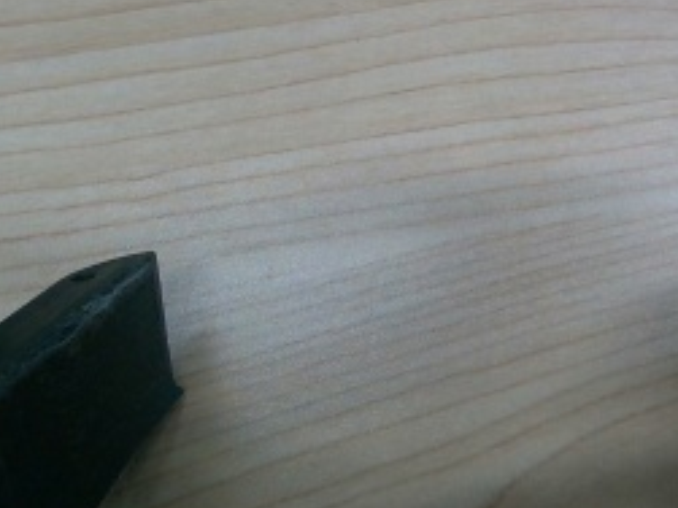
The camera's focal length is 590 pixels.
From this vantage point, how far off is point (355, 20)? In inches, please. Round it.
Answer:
5 inches
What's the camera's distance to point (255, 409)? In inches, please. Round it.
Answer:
4 inches
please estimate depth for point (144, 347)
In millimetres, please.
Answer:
80 millimetres
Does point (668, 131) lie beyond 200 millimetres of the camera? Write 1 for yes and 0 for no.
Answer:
0
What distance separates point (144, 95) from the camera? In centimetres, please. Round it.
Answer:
13 centimetres
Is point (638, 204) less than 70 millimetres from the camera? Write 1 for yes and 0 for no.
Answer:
0
